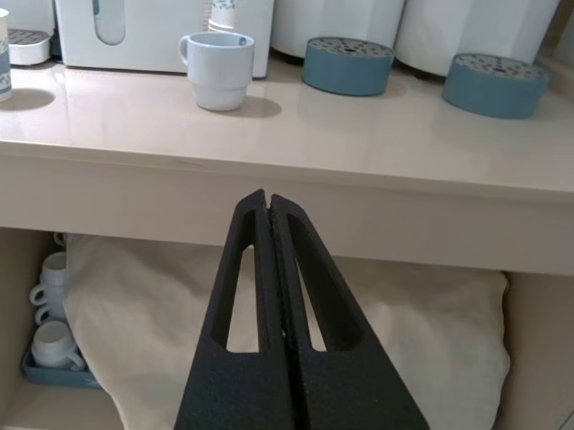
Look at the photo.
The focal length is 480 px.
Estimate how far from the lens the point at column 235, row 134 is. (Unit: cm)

49.9cm

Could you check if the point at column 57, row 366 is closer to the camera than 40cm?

No

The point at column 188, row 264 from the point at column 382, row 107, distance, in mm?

377mm

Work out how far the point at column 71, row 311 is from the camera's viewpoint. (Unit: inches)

27.9in

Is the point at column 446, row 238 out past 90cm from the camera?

No

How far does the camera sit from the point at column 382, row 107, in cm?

62.6cm

